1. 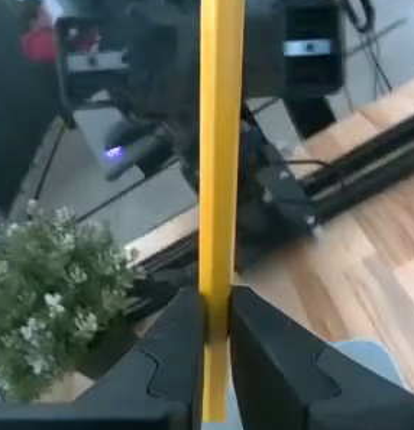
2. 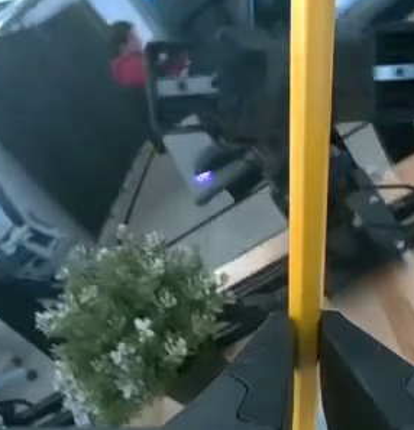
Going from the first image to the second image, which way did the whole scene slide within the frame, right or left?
right
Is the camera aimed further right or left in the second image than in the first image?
left
